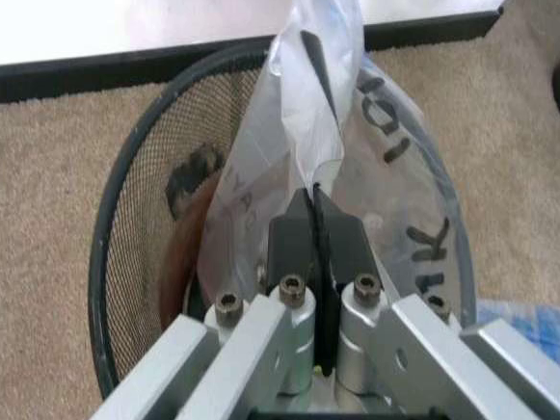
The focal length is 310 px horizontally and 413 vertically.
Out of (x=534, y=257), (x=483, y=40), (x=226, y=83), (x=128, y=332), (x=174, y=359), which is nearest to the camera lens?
(x=174, y=359)

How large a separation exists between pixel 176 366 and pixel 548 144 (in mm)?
800

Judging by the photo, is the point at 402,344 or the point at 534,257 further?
the point at 534,257

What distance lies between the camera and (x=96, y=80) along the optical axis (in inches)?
17.41

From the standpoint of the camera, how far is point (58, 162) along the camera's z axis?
0.423 metres

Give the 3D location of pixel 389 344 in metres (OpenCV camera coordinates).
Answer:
(0.027, 0.025, 0.077)

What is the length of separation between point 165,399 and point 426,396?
56 mm

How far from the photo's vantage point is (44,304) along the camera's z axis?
0.375 metres

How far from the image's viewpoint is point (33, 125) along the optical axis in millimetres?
429

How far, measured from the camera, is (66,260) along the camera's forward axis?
393 mm

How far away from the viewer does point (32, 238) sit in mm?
392

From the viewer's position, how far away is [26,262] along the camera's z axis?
38.4cm

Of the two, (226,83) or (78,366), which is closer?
(226,83)

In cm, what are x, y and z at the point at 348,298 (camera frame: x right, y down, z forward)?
(1.9, 1.8, 8.7)

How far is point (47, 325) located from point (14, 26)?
0.859 ft

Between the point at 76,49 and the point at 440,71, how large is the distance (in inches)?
24.54

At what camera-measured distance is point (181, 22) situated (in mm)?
420

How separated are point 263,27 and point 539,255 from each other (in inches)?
21.65

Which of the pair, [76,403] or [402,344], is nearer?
[402,344]

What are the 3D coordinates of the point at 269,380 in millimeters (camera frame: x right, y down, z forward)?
(-2, 30, 73)

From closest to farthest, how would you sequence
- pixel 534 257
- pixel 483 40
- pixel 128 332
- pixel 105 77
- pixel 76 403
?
1. pixel 128 332
2. pixel 76 403
3. pixel 105 77
4. pixel 534 257
5. pixel 483 40

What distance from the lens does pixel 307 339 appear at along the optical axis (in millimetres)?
87

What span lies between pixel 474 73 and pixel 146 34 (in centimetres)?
62.3
